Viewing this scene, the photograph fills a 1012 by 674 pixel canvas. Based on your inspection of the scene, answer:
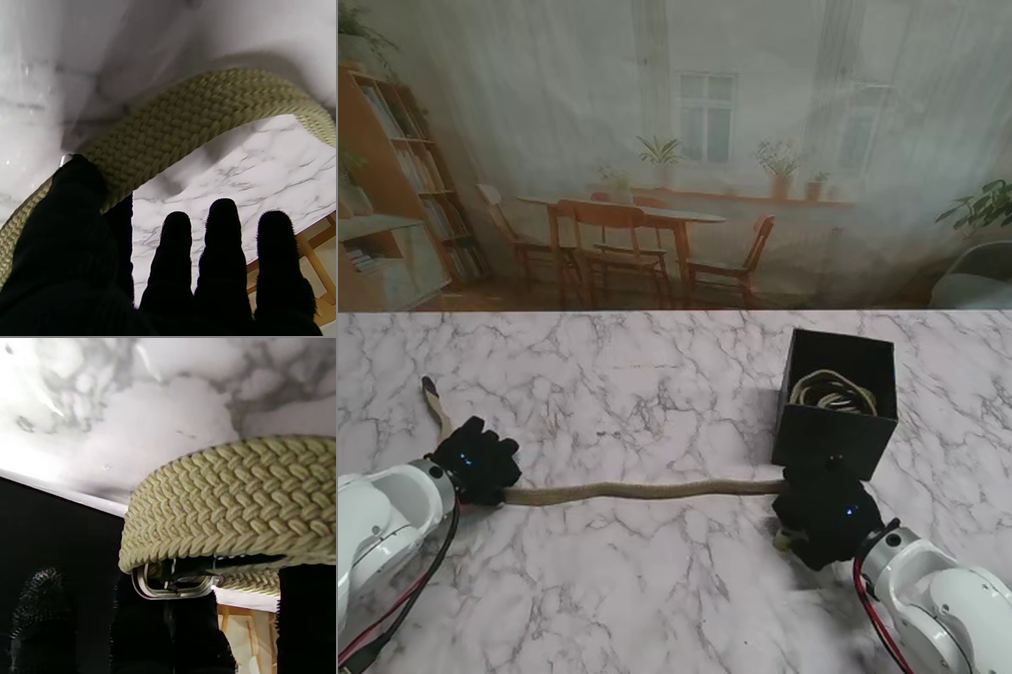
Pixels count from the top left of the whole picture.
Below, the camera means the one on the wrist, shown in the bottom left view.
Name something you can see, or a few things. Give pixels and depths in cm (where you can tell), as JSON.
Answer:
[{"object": "silver metal buckle", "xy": [172, 583]}, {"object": "braided coil", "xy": [258, 501], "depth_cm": 8.4}]

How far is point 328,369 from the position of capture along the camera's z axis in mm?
66

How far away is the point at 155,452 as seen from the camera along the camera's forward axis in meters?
0.11

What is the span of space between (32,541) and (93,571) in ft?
0.10

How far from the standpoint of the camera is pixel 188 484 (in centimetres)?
9.7

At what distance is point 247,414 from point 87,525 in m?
0.11

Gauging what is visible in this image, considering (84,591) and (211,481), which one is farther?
(84,591)

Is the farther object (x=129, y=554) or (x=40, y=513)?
(x=40, y=513)

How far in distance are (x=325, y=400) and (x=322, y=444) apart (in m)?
0.01

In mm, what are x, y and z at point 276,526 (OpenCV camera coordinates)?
(27, 5, 80)

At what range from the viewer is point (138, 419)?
9.5 centimetres

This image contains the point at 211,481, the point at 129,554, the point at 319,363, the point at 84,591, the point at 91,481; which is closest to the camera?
the point at 319,363

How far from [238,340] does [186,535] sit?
0.05 metres

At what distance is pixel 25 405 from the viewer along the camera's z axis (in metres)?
0.10

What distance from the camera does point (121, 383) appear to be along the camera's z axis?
0.270 feet

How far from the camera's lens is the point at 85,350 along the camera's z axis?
0.246 feet

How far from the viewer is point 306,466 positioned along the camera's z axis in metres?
0.08

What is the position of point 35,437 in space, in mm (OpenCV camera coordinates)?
(-40, -21, 114)
